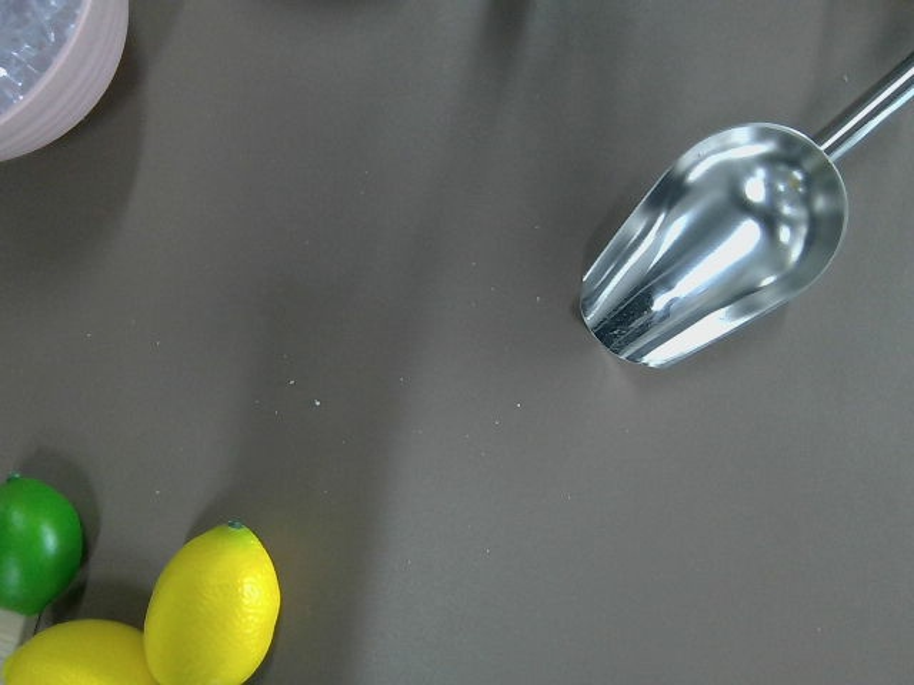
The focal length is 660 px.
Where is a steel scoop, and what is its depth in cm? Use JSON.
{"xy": [734, 231], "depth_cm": 36.5}
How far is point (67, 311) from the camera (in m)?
0.388
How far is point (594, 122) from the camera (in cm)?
38.9
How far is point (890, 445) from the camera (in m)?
0.384
